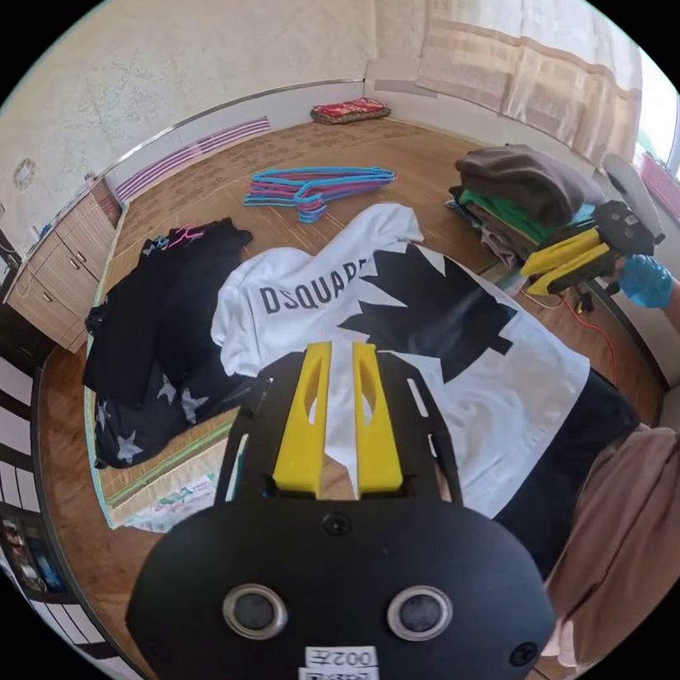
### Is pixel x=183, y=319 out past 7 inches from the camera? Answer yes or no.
Yes

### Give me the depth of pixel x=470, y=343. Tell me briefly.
Looking through the camera, pixel x=470, y=343 is about 325 millimeters away.

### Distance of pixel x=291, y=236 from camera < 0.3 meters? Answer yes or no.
No

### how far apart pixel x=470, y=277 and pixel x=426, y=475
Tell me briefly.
The real-world distance between pixel x=470, y=277 and pixel x=426, y=475 is approximately 437 millimeters.

